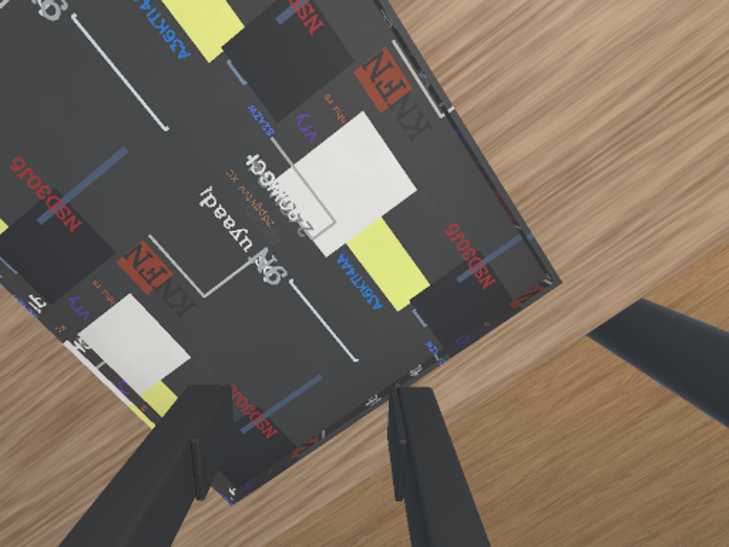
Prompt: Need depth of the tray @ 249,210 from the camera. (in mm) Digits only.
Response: 203

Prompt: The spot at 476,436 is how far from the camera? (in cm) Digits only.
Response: 109.6

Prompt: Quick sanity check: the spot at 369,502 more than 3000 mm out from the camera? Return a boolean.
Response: False

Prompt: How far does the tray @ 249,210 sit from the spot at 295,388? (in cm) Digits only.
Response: 10.9

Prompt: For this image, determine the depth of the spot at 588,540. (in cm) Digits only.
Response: 120.7

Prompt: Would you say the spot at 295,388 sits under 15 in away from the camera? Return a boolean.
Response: True

